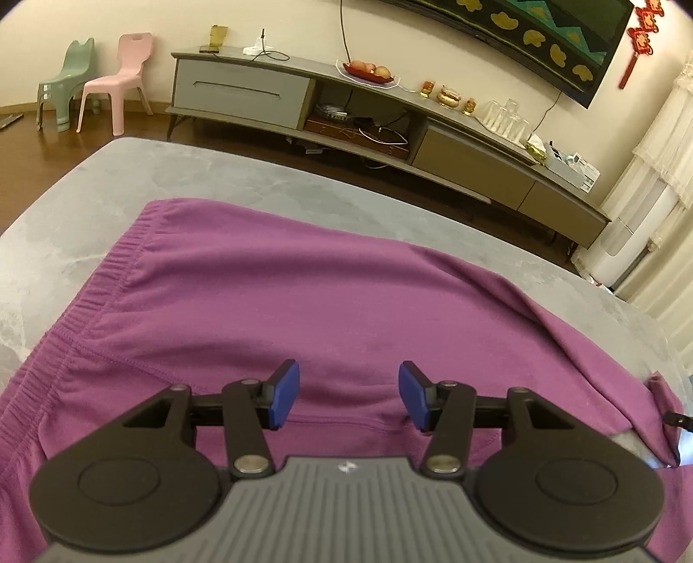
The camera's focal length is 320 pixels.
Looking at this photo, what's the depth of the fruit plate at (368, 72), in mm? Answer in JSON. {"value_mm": 1108}
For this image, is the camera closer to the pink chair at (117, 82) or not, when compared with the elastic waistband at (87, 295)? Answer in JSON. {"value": false}
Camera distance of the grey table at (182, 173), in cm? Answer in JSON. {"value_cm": 30.5}
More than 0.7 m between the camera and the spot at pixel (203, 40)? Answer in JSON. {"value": true}
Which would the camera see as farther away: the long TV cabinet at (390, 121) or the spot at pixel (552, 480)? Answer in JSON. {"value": "long TV cabinet at (390, 121)"}
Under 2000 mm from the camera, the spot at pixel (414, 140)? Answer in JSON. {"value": true}
